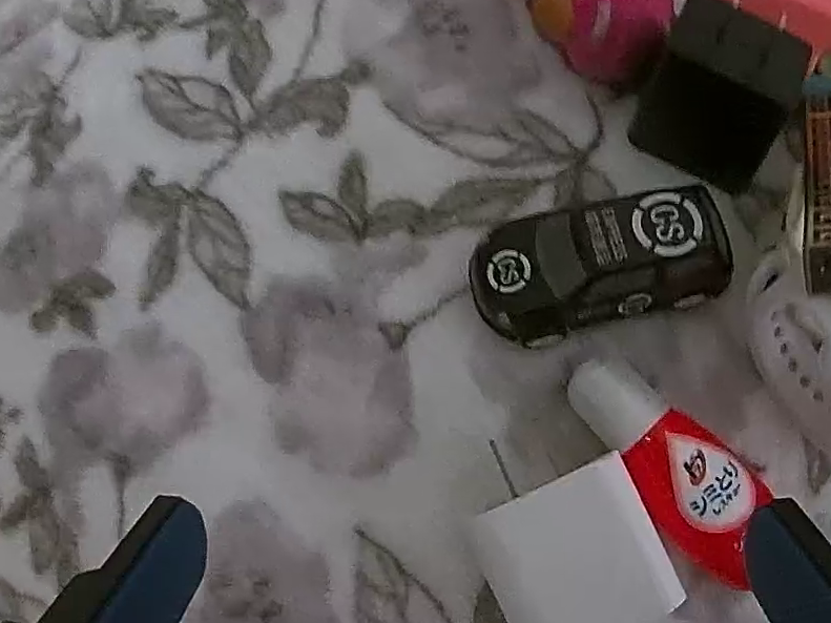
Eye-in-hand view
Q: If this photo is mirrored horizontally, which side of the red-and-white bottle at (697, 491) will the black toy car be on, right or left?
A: Right.
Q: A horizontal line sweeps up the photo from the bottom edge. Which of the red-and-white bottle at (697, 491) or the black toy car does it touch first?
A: The red-and-white bottle.
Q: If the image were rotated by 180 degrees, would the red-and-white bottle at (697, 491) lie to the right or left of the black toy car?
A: Left.
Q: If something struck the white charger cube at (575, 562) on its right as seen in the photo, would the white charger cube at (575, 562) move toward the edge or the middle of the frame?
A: The middle.
